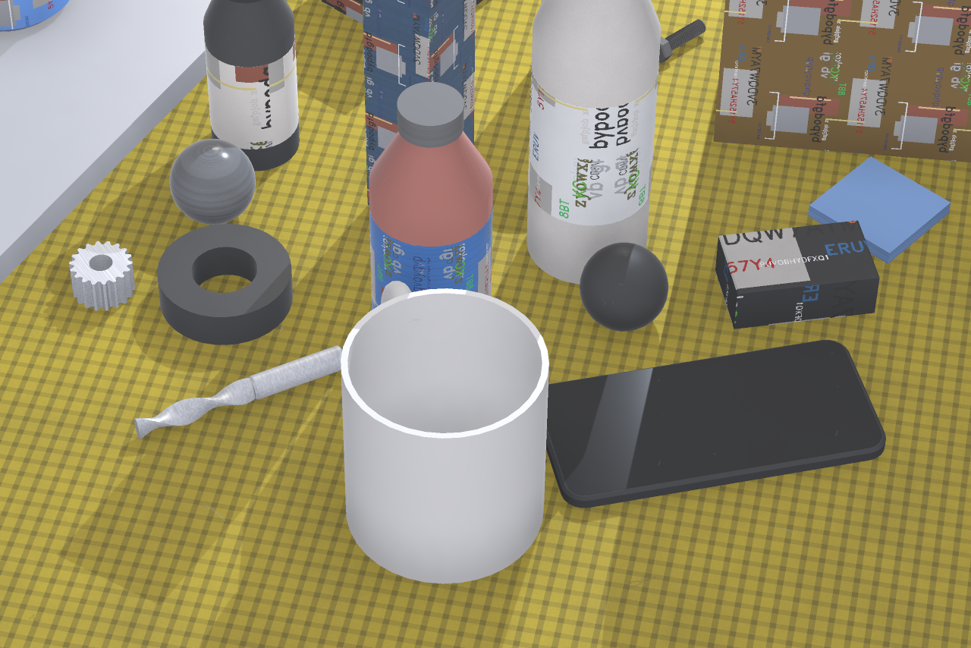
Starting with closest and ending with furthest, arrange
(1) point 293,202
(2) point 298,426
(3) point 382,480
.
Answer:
(3) point 382,480 < (2) point 298,426 < (1) point 293,202

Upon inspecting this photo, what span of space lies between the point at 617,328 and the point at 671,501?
10.3cm

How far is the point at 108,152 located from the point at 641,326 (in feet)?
0.958

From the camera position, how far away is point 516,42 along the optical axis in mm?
1596

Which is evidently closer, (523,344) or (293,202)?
(523,344)

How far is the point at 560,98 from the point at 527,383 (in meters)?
0.143

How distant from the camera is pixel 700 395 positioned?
1403 mm

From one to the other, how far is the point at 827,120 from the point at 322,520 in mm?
356

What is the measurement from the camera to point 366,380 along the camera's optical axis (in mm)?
1336

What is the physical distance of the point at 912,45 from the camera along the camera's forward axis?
148.1 cm

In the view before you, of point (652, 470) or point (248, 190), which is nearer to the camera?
point (652, 470)

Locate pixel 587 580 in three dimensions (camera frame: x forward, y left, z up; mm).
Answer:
(1333, -46, -115)

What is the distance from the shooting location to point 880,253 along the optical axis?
147.9cm

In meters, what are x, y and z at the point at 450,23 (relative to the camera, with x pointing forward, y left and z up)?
(1.418, 0.016, 0.143)

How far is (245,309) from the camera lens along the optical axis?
4.675 feet

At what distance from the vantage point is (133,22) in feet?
5.180

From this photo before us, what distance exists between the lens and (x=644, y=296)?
1.416m
